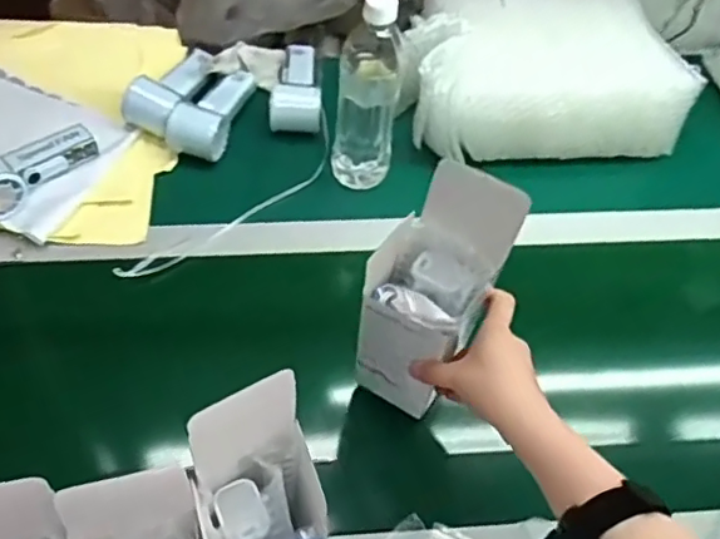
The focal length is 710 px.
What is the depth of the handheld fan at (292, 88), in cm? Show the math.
Edge pixels: (294, 44), (293, 132)
Actual size ≈ 10.9 cm
Size in the image = √((294 - 293)² + (132 - 44)²) = 88 px
Depth = focal length × actual size / size in the image = 710 × 10.9 / 88 = 87.9 cm
